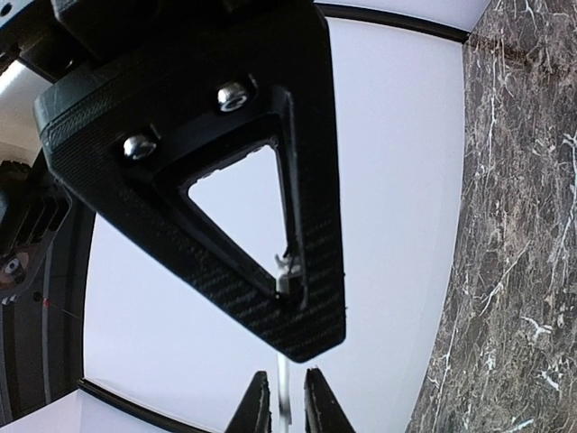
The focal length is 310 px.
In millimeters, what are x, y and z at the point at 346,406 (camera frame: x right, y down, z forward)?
(162, 462, 652)

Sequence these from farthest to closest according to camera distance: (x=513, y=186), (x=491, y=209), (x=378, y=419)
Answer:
(x=378, y=419)
(x=491, y=209)
(x=513, y=186)

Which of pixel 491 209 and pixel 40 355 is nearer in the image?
pixel 491 209

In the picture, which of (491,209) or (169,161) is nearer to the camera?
(169,161)

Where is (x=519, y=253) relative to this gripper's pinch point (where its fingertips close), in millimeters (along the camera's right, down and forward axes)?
(348, -2, 266)

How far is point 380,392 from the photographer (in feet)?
2.102

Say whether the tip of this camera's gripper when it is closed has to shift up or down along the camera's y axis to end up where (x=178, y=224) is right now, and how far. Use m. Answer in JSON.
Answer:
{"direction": "up", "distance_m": 0.053}

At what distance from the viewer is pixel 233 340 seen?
2.312 ft

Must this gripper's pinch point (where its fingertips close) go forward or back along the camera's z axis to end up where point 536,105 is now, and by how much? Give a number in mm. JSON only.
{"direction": "forward", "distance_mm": 239}

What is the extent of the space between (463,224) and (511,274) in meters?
0.230

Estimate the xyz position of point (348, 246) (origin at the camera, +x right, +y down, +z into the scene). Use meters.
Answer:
(0.152, 0.065, 0.684)

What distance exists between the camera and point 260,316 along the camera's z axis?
0.213 ft

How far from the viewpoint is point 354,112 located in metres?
0.708

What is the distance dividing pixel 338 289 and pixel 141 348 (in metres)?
0.850

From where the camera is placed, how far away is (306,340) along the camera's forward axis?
6.8cm

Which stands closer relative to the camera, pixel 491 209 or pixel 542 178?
pixel 542 178

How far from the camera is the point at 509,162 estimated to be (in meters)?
0.415

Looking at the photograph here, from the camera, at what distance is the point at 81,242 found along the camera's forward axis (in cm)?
273.5

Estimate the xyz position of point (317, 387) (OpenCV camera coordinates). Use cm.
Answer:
(1.0, 4.7, 7.7)

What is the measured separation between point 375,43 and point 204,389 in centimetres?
102.2

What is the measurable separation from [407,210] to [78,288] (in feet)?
10.603

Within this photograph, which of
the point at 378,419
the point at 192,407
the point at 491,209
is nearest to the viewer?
the point at 491,209

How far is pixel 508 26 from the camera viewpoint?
0.390 metres

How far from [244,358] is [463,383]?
49.5 centimetres

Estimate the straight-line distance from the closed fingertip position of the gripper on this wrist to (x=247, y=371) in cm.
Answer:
68.8

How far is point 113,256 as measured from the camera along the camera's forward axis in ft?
2.523

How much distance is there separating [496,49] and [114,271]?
1.065 m
